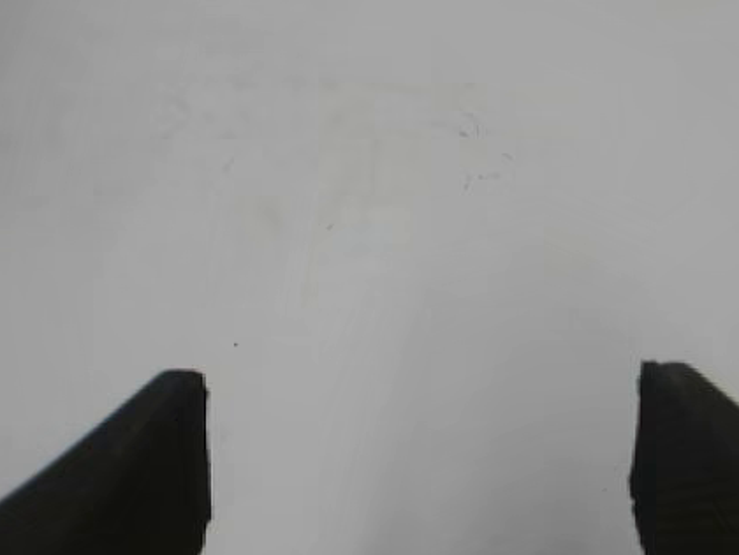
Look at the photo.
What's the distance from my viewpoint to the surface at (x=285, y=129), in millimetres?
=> 479 mm
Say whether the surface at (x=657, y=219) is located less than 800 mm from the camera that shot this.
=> yes
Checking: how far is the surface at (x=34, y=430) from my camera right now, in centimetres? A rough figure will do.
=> 38 cm
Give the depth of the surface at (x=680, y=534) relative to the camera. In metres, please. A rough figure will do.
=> 0.10 m
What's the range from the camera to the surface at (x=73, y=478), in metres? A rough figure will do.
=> 0.09 m
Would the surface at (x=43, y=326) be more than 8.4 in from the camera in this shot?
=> yes
